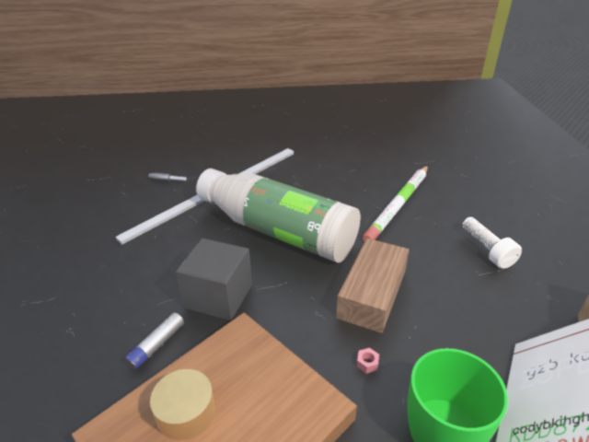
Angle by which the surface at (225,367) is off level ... 0°
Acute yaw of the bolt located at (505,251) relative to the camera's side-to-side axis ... 67°
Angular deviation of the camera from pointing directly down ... 53°
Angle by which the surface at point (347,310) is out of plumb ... 0°
